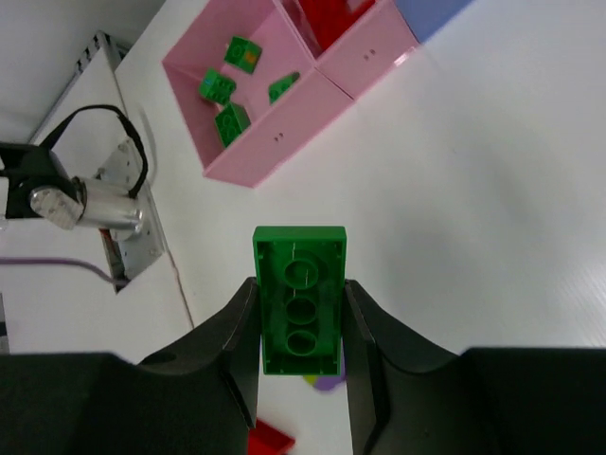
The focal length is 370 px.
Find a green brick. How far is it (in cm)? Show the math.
Position in the image: (232, 120)
Edges: (218, 134), (244, 109)
Apparent size = √((244 - 218)² + (134 - 109)²) = 36 px
Actual size ≈ 4.1 cm
Distance = focal length · actual size / apparent size = 370 · 4.1 / 36 = 42.1 cm
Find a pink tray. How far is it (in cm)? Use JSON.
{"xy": [337, 75], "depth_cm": 32.7}
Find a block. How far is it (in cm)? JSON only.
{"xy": [299, 261], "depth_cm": 12.9}
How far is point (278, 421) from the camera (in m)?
0.383
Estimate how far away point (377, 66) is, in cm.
33.8
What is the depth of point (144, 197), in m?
0.522
